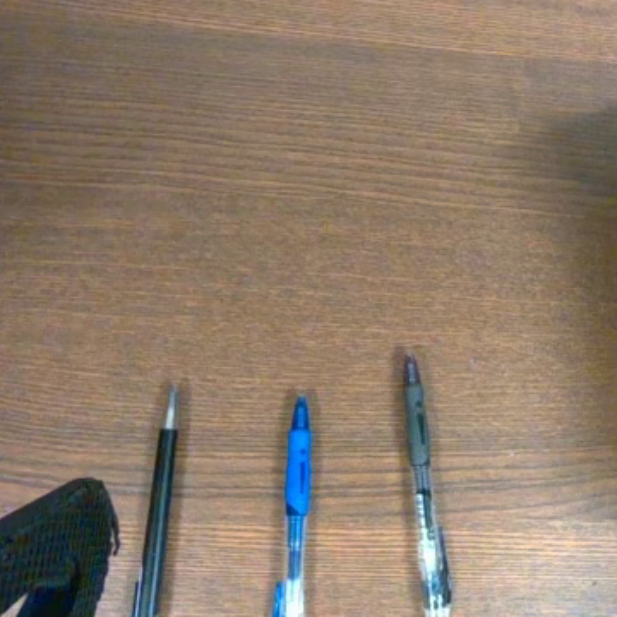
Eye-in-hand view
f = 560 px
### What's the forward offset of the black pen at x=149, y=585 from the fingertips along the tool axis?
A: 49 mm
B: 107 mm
B

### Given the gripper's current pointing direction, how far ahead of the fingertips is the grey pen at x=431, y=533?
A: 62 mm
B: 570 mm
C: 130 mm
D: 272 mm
C

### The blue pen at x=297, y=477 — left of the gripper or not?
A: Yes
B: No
A

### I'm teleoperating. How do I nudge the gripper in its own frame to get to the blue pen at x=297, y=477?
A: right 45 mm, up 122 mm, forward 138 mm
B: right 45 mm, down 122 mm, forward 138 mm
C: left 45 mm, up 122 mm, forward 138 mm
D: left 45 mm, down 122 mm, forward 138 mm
D

